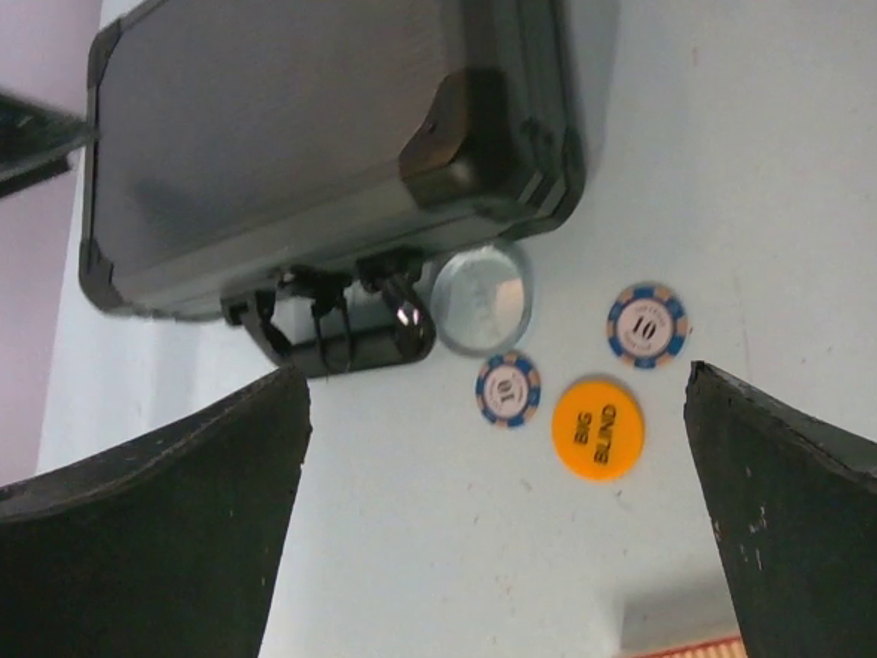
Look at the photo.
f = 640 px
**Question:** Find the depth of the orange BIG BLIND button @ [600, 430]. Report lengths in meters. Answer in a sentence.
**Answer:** Looking through the camera, the orange BIG BLIND button @ [600, 430] is about 0.319 m away.

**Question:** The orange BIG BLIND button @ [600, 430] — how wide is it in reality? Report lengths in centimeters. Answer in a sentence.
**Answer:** A gripper closing on the orange BIG BLIND button @ [600, 430] needs an opening of about 4.7 cm.

